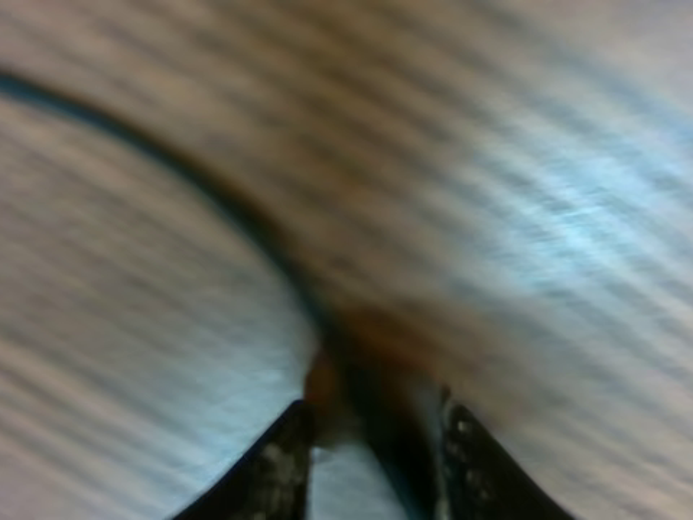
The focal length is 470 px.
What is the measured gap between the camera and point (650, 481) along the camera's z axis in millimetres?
94

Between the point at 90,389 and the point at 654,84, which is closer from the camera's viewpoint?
the point at 654,84

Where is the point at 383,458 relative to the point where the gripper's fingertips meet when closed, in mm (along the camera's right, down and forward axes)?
(1, 9, 5)

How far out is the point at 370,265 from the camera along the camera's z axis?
92 mm

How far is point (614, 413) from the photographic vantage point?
0.092 meters

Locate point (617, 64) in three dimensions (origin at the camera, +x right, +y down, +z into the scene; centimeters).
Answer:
(4.7, -3.4, 7.8)

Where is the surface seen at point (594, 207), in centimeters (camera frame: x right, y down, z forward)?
(4.6, -1.0, 8.4)

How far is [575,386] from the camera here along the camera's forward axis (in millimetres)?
92

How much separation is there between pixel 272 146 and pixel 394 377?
5.2cm

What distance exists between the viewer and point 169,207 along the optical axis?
0.094 m

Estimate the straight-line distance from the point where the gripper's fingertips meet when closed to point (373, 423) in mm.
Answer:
4

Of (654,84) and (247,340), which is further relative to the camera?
(247,340)

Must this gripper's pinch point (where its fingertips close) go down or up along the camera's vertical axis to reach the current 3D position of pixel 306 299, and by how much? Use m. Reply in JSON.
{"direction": "up", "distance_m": 0.026}

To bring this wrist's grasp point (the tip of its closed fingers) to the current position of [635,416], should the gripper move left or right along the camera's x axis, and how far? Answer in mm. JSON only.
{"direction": "right", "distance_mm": 53}

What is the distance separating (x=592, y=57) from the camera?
7.9cm

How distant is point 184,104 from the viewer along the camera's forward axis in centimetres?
9.0

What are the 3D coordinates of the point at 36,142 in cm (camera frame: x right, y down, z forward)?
(-6.0, -2.3, 9.5)

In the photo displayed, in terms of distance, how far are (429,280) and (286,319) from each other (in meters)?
0.030

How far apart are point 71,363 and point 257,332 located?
0.042m

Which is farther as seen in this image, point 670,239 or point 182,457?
point 182,457

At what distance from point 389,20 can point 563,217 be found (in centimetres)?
4.8

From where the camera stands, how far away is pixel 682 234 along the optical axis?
8.3cm

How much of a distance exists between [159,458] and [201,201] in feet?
0.194

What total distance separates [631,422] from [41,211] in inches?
5.02

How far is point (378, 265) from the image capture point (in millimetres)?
91
